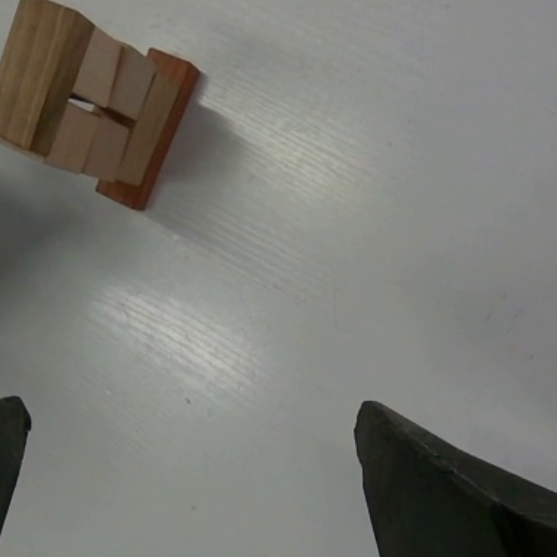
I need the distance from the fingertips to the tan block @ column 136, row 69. 209 millimeters
